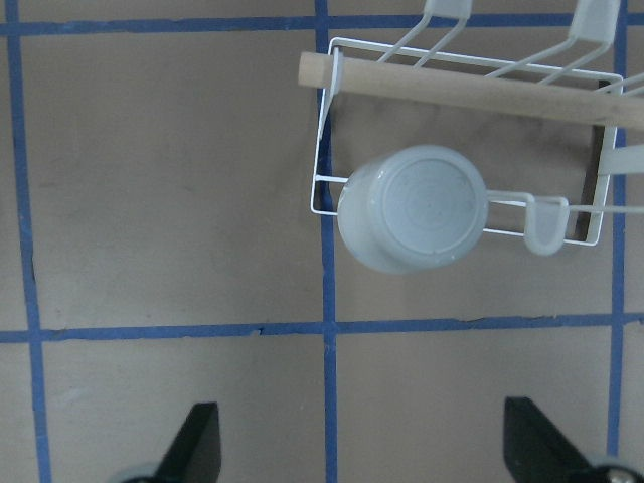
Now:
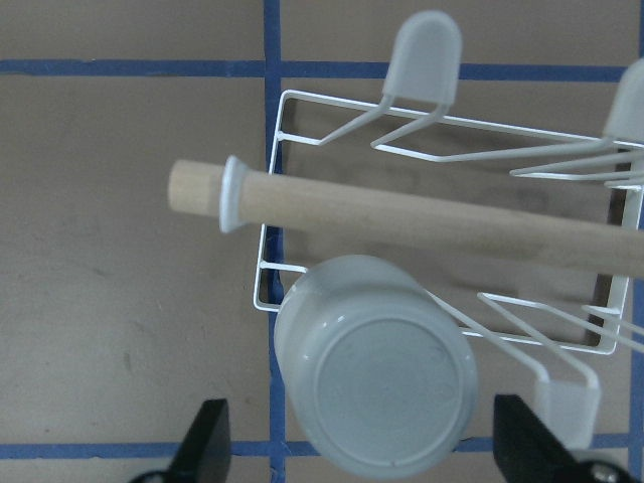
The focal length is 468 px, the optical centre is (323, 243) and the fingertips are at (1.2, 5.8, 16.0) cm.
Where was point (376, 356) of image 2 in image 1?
[422, 184]
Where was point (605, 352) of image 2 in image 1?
[591, 243]
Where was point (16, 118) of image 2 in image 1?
[121, 66]
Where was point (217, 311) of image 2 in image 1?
[281, 218]
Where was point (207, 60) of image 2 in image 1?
[270, 17]
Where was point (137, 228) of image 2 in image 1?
[217, 152]
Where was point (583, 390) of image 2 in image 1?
[558, 208]
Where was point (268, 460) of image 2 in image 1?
[322, 336]
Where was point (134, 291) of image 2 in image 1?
[215, 203]
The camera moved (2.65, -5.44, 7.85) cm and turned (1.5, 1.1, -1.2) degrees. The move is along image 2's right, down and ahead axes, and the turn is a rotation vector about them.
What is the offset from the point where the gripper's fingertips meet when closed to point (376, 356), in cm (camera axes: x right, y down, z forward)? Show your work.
In image 1: (422, 184)
Lens distortion: small
Corrected for the turn = (422, 184) rotated by (-1.5, -1.1, 1.2) degrees = (413, 199)
Disparity in y = 199 - 356 = -157 px
Pixels from centre = 199 - 243 = -44 px
Depth = (focal length * move down - pixels from centre * move ahead) / disparity = (468 * (-5.44) - (-44) * 7.85) / (-157) = (-2545.92 - (-345.4)) / (-157) = -2200.52 / (-157) = 14.0 cm
Right of the camera = (x - centre x) * depth / focal length = (376 - 323) * 14.0 / 468 = 1.6 cm
Down from the camera = (y - centre y) * depth / focal length = (356 - 243) * 14.0 / 468 = 3.4 cm
From the fingertips = (right, down, depth) - fingertips = (1.6, 3.4, 14.0) - (1.2, 5.8, 16.0) = (0.4, -2.4, -2.0) cm
Between the fingers? no
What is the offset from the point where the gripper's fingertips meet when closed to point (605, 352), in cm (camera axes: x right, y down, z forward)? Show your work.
In image 1: (591, 243)
Lens distortion: small
Corrected for the turn = (591, 243) rotated by (-1.5, -1.1, 1.2) degrees = (579, 261)
Disparity in y = 261 - 352 = -91 px
Pixels from centre = 261 - 243 = 18 px
Depth = (focal length * move down - pixels from centre * move ahead) / disparity = (468 * (-5.44) - 18 * 7.85) / (-91) = (-2545.92 - 141.3) / (-91) = -2687.22 / (-91) = 29.5 cm
Right of the camera = (x - centre x) * depth / focal length = (605 - 323) * 29.5 / 468 = 17.8 cm
Down from the camera = (y - centre y) * depth / focal length = (352 - 243) * 29.5 / 468 = 6.9 cm
From the fingertips = (right, down, depth) - fingertips = (17.8, 6.9, 29.5) - (1.2, 5.8, 16.0) = (16.6, 1.1, 13.5) cm
Between the fingers? no
